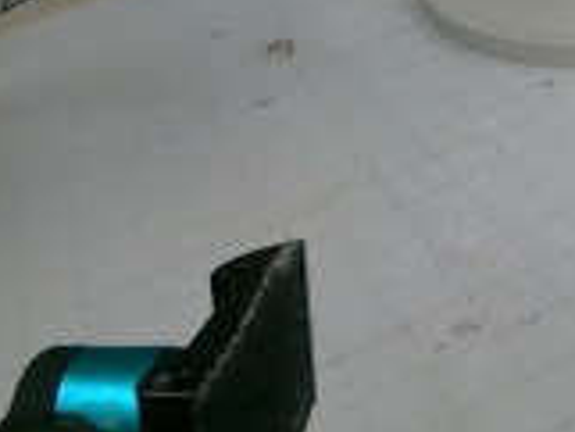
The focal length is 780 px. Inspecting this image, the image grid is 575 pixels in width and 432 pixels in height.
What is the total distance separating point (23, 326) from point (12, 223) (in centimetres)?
7.4

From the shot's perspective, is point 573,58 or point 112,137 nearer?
point 573,58

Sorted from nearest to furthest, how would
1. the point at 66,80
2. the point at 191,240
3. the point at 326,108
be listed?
the point at 191,240
the point at 326,108
the point at 66,80

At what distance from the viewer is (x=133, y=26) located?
50.7 centimetres

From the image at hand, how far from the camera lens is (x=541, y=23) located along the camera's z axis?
1.141 feet

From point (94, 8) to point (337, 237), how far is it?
1.089 ft

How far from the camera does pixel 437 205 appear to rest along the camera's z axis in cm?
28.3

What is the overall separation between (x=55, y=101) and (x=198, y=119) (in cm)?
10.2

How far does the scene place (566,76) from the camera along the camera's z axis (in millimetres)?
326

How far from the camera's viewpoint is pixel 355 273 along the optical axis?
0.268 m

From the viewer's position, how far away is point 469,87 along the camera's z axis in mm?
342

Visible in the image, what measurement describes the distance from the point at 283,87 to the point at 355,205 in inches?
4.45

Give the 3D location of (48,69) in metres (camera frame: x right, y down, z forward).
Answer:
(-0.132, -0.083, 0.489)

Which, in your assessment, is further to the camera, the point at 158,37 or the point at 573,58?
the point at 158,37

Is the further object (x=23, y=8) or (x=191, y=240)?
(x=23, y=8)

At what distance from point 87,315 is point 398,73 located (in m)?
0.178

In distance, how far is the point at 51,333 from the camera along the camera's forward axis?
29.3 centimetres

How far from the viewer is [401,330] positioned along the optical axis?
0.240 metres

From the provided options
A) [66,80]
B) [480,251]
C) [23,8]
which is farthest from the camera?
[23,8]

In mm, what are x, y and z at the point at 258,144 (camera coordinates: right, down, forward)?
(-10, -31, 356)

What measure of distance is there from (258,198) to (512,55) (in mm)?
133

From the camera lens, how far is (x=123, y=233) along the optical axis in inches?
13.02

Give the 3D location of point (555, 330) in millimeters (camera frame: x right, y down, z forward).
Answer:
(80, 34, 220)
